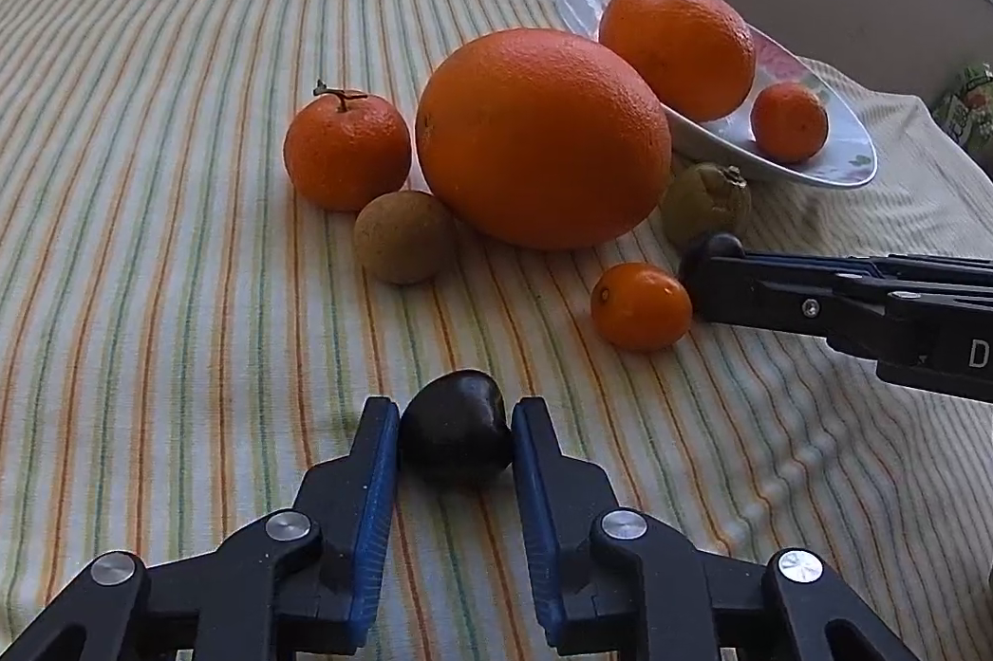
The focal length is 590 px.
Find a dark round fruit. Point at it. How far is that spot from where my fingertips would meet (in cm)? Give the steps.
Where the fingertips would meet: pixel (455, 417), depth ≈ 13.1 cm
Dark round fruit: pixel (454, 429), depth ≈ 11.2 cm
Forward = object depth − fingertip depth = 11.2 − 13.1 = -1.9 cm
Right of the fingertips ≈ 0.0 cm
Down from the fingertips ≈ -0.3 cm
Distance = √(forward² + right² + down²) = √((-1.9)² + 0.0² + (-0.3)²) = 1.9 cm
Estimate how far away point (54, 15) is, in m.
0.217
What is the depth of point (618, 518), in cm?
7.8
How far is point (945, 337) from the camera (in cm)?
8.6
